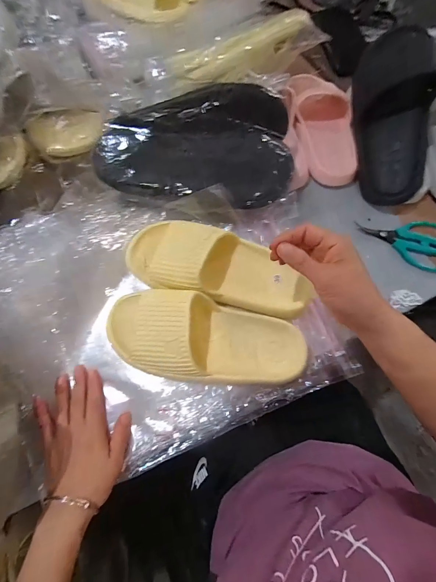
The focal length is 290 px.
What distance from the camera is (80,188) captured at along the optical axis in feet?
1.447

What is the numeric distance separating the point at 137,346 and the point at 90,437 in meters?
0.118

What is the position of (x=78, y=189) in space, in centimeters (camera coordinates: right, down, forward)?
(-21.2, -15.5, 44.0)

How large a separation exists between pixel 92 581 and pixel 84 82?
80.5cm

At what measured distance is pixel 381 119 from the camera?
44.4 centimetres

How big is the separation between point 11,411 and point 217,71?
53.4cm

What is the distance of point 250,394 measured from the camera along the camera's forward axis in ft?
1.204

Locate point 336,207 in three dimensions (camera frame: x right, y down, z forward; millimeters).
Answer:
(191, -135, 468)

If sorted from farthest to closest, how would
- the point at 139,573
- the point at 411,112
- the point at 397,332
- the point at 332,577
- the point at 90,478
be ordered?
1. the point at 139,573
2. the point at 411,112
3. the point at 90,478
4. the point at 397,332
5. the point at 332,577

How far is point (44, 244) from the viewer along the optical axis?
359mm

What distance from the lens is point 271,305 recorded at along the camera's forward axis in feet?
1.289

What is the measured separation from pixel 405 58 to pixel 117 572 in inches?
38.11

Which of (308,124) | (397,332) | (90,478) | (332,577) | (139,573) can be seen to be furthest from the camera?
(139,573)

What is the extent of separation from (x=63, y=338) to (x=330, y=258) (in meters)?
0.339

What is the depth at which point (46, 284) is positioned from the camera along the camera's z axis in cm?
35.8

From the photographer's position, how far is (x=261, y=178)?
426mm

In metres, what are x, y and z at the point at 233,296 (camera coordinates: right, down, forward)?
(0.021, 0.008, 0.392)

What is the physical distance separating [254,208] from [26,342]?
353mm

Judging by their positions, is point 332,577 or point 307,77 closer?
point 332,577

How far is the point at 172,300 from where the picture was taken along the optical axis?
346mm

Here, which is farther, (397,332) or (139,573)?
(139,573)

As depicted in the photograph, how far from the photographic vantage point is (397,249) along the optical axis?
0.447 m

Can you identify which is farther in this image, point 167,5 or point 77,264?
point 167,5
